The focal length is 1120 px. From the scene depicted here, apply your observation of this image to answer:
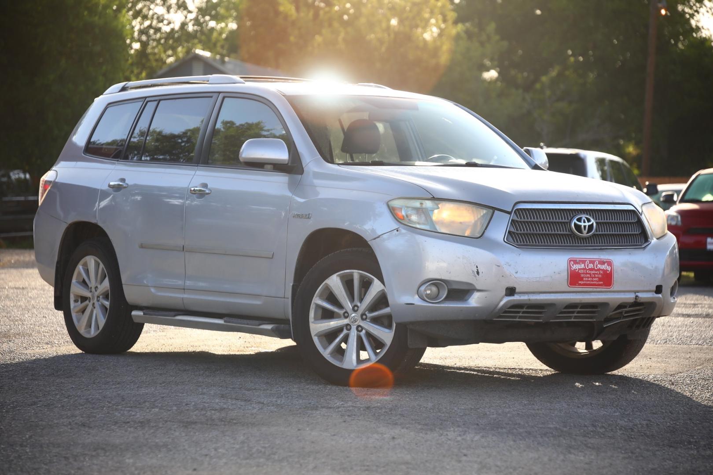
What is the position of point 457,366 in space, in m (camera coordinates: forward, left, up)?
(7.81, -0.70, -0.90)

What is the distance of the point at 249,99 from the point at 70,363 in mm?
2227

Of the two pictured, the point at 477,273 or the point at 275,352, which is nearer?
the point at 477,273

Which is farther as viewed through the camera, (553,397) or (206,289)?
(206,289)

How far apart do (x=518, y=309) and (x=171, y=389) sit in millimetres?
2066

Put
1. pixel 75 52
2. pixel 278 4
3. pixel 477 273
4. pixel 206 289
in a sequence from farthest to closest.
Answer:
pixel 278 4 > pixel 75 52 > pixel 206 289 > pixel 477 273

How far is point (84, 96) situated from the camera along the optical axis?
28.7 meters

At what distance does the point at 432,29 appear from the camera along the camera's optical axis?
51031 mm

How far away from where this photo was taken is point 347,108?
751 cm

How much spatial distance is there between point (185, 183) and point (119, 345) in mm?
1475

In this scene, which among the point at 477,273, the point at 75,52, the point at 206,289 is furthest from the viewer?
the point at 75,52

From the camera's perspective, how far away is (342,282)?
657cm

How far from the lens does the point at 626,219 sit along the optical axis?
6.66m

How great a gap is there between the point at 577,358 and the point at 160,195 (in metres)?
3.08

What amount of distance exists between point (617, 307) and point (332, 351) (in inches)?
66.3

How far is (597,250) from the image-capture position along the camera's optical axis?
21.0 ft

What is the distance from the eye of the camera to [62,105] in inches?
1107

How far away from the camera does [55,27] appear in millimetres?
27875

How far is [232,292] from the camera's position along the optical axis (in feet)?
24.1

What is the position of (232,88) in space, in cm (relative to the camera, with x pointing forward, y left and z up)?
(779, 86, 104)

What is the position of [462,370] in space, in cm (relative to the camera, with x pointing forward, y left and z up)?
(761, -72, -90)

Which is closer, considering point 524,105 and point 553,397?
point 553,397

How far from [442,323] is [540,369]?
68.8 inches
